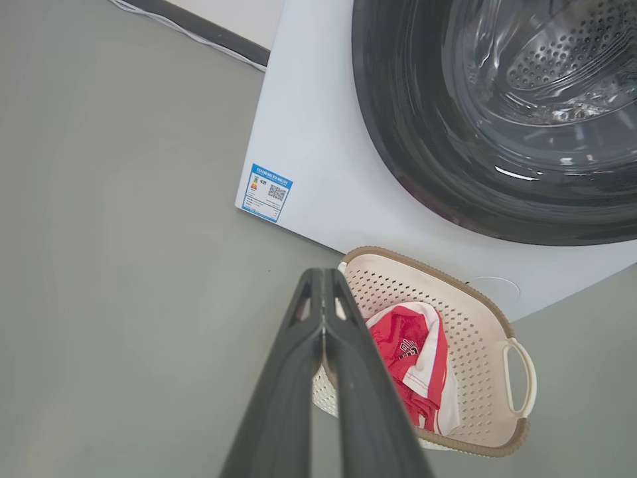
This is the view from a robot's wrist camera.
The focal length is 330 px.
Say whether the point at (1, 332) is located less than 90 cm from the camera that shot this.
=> Yep
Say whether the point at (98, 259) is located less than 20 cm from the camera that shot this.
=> Nope
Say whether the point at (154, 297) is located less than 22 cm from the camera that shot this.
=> Nope
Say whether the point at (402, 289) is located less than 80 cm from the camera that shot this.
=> Yep
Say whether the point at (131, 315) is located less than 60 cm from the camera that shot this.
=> Yep
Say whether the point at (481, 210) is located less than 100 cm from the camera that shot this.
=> Yep
